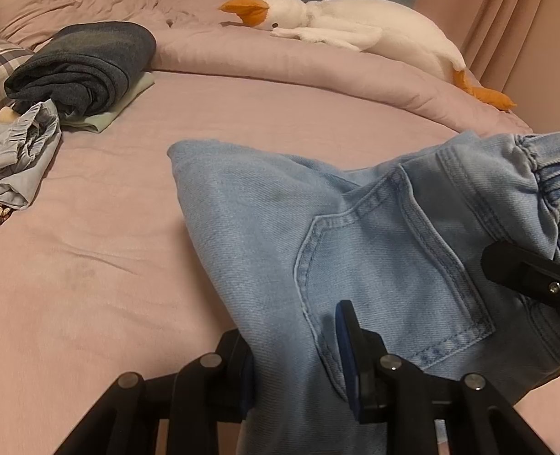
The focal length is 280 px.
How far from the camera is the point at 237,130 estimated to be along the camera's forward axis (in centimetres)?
34.7

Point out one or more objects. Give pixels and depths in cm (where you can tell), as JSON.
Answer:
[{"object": "pants", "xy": [379, 250], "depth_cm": 13.6}, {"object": "rolled quilt", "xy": [306, 72], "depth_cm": 46.8}, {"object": "bed", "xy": [77, 286], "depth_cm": 17.7}, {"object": "folded dark garment", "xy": [82, 66]}, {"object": "white goose plush", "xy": [352, 25], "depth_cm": 56.1}, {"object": "crumpled light blue garment", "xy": [0, 167]}]

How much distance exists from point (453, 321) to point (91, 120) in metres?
0.432

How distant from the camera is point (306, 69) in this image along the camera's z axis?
18.33 inches

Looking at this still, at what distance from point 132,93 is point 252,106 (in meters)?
0.193

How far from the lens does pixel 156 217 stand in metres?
0.236

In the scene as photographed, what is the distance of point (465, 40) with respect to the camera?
1089 mm

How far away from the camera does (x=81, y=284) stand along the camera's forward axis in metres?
0.179

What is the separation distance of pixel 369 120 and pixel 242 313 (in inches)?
17.40

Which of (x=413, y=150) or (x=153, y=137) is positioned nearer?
(x=153, y=137)

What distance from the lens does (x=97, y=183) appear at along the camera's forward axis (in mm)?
247

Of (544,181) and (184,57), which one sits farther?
(184,57)

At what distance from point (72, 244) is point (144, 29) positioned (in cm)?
39.1

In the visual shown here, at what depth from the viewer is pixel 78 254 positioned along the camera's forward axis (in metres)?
0.193

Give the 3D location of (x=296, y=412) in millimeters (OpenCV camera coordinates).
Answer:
(5, 71, 92)

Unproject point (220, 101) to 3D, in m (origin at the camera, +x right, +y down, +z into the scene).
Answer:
(-0.094, -0.191, 0.394)

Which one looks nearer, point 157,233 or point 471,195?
point 471,195

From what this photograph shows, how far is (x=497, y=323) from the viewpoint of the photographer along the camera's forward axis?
9.8cm
